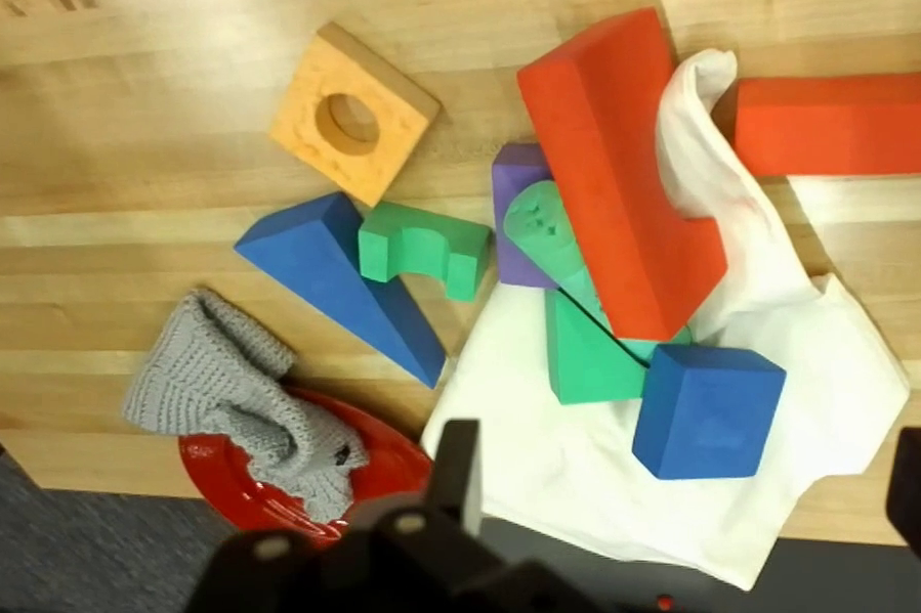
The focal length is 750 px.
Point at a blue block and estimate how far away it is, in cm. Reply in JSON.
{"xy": [713, 414], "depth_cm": 44.8}
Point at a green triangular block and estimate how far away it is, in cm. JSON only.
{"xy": [585, 353], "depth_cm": 46.9}
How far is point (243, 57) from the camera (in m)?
0.446
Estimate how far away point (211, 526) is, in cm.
294.5
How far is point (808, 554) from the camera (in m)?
2.357
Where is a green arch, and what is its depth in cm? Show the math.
Position in the image: (421, 239)
Edge pixels: (357, 235), (486, 267)
Apparent size = sqrt((486 - 357)**2 + (267 - 235)**2) = 133 px
Physical size ~ 8.2 cm
Depth = focal length * physical size / apparent size = 750 * 8.2 / 133 = 46.2 cm
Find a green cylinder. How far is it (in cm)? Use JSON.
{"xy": [541, 219], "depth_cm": 38.6}
